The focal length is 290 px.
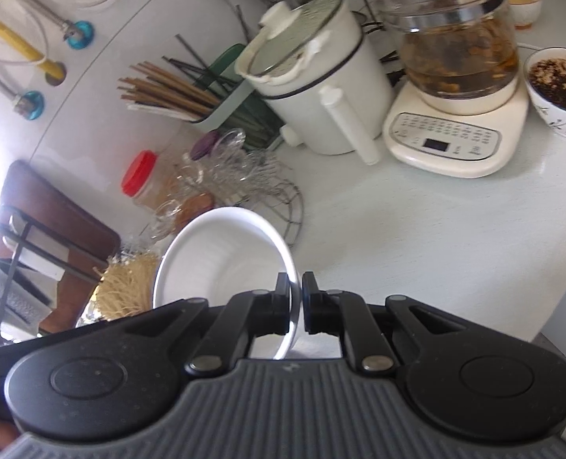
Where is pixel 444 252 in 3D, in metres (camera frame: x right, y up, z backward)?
(0.165, -0.027, -0.266)

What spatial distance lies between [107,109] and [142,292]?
33.8cm

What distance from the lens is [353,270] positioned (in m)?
0.32

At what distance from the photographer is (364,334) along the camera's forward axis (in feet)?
0.23

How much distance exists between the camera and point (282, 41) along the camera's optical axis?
29.2 cm

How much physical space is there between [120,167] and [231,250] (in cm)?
46.1

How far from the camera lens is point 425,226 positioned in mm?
292

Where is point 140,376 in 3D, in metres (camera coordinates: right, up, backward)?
(-0.030, -0.032, -0.051)

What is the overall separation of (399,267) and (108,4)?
0.61 m

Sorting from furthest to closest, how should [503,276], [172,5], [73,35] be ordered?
[172,5], [73,35], [503,276]

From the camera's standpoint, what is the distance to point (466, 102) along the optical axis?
0.25 metres

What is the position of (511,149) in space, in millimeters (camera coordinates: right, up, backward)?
(236, 79, -226)

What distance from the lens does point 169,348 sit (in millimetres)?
65

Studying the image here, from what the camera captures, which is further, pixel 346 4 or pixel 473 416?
pixel 346 4

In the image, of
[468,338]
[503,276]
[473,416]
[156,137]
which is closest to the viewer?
[473,416]

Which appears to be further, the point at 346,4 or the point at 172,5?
the point at 172,5

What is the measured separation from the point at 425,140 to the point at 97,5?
56.9cm

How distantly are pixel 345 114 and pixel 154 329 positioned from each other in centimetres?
27.5

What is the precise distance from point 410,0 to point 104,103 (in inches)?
20.18

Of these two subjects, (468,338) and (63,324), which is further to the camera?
(63,324)

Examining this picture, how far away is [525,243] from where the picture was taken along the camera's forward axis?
21.3 cm

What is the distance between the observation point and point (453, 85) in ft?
0.80

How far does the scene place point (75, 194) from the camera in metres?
0.49
